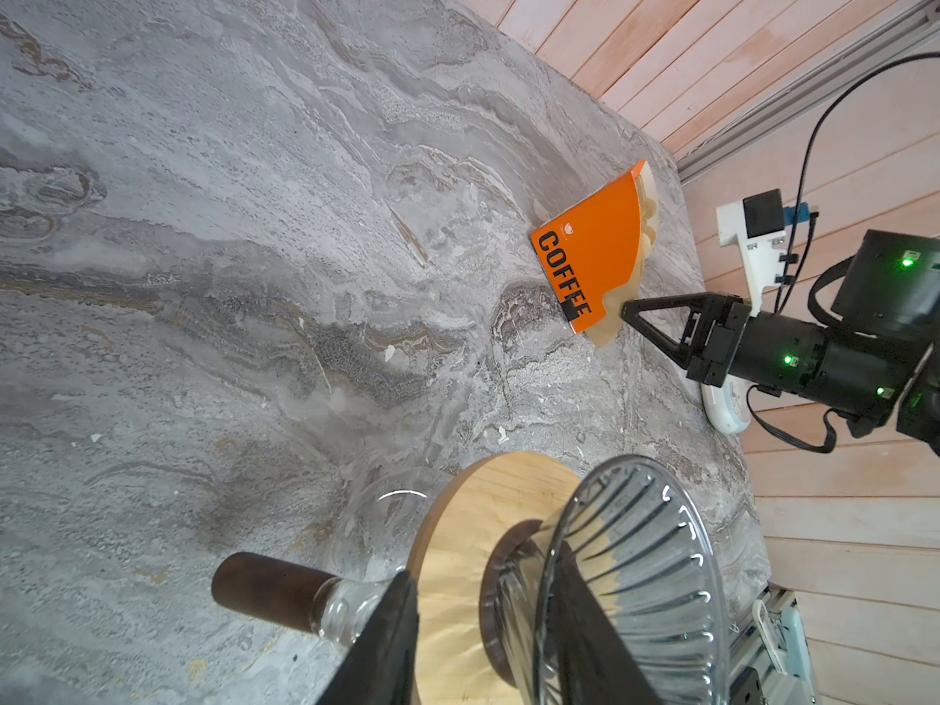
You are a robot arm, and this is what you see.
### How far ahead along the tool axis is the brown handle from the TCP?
4.9 cm

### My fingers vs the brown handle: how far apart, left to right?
left 9.3 cm

